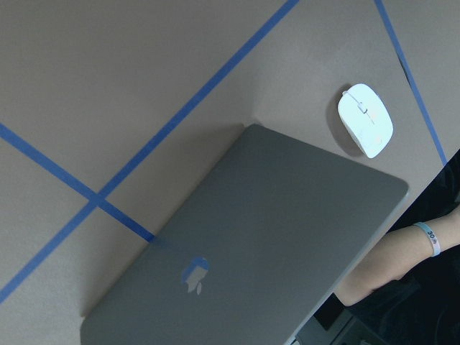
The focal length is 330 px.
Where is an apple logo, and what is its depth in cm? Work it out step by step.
Pixel: (197, 269)
Edges: (188, 292), (200, 257)
Size in the image = sqrt((200 - 188)^2 + (292 - 257)^2) = 37 px
Physical size ≈ 3.2 cm
Depth = focal length * physical size / size in the image = 330 * 3.2 / 37 = 28.5 cm
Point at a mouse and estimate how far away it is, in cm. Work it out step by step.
Pixel: (364, 116)
Edges: (348, 131), (385, 107)
Size in the image = sqrt((385 - 348)^2 + (131 - 107)^2) = 44 px
Physical size ≈ 6.0 cm
Depth = focal length * physical size / size in the image = 330 * 6.0 / 44 = 45.0 cm
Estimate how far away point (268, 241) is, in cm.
26.4
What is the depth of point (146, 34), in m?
0.315
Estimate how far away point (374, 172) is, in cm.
23.5
